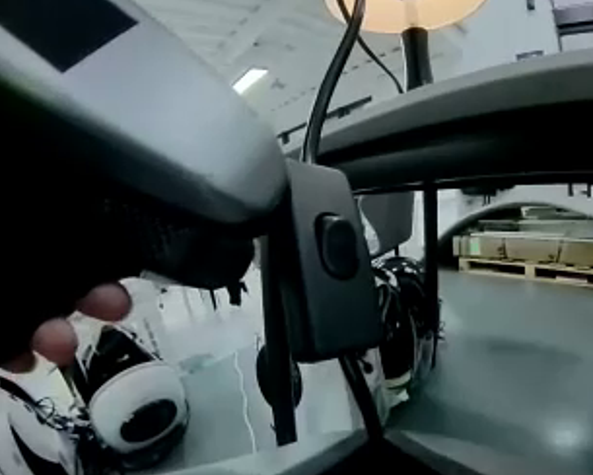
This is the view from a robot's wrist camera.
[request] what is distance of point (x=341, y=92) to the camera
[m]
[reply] It's roughly 4.550 m from the lens.
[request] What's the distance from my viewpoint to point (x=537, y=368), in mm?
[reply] It's roughly 775 mm from the lens.
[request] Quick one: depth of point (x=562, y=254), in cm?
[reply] It's 146.6 cm away.
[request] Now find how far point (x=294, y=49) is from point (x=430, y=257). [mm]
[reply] Close to 3602 mm.
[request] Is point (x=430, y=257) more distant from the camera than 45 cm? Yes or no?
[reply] Yes.
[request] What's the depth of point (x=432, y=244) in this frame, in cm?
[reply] Point (x=432, y=244) sits about 84.6 cm away.
